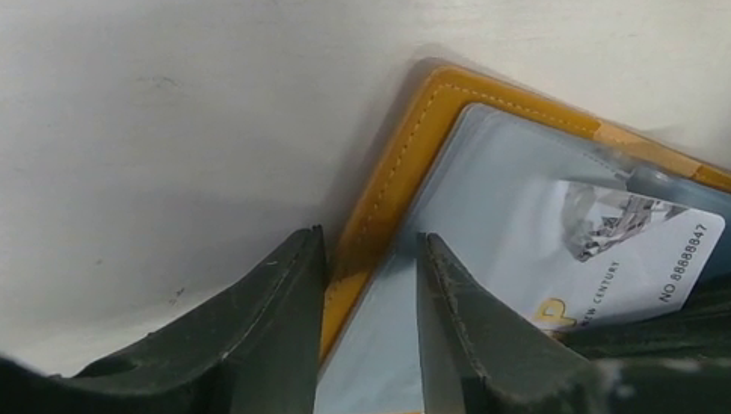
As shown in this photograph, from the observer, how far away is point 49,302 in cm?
13.5

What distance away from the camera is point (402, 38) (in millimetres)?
132

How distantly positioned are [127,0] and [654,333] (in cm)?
14.8

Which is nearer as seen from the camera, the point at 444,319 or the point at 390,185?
the point at 444,319

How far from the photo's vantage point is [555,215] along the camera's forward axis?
0.528 feet

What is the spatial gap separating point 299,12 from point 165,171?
0.040 metres

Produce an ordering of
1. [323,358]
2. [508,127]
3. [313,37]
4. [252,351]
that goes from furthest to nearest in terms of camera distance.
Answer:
1. [323,358]
2. [508,127]
3. [313,37]
4. [252,351]

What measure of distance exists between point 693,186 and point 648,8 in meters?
0.058

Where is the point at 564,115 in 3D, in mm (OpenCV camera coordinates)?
(49, -23, 159)

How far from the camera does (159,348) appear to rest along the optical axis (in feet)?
0.271

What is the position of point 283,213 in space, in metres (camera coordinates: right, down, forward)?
(-0.018, 0.001, 0.145)

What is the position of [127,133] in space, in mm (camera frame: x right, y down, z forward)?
(-44, -14, 122)

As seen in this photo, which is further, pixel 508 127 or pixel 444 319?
pixel 508 127

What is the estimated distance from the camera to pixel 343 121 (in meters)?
0.138

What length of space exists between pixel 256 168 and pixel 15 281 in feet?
0.166

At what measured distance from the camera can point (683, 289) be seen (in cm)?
17.5

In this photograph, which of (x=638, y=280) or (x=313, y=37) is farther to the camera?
(x=638, y=280)

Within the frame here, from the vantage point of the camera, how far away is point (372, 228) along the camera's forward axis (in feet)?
0.500

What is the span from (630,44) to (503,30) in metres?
0.038

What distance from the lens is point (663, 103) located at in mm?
172

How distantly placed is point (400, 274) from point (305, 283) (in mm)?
47

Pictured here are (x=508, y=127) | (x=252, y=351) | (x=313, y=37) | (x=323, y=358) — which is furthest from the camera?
(x=323, y=358)

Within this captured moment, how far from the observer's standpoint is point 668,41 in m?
0.160
